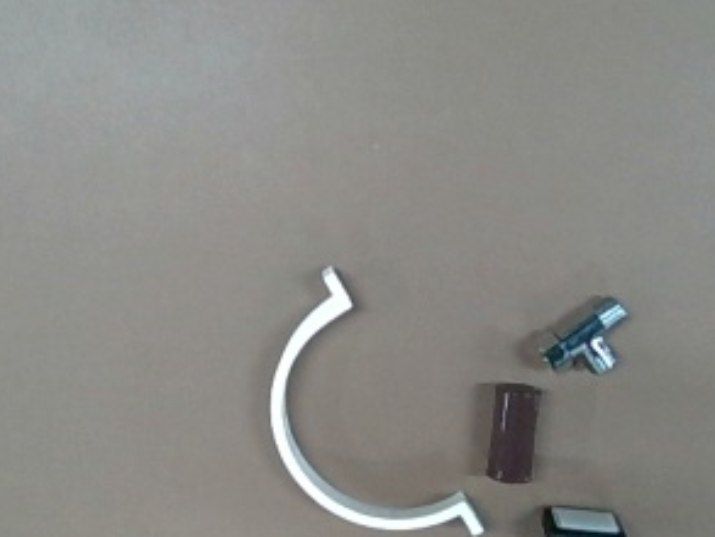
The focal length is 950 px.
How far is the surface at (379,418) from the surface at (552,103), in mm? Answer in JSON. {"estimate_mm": 231}
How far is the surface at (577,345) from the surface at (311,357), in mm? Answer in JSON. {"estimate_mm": 171}
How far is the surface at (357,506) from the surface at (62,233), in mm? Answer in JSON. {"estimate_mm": 266}
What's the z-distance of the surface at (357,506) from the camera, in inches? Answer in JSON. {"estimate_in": 24.5}
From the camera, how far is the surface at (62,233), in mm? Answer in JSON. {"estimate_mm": 620}
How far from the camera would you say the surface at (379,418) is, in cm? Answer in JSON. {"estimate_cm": 62.8}
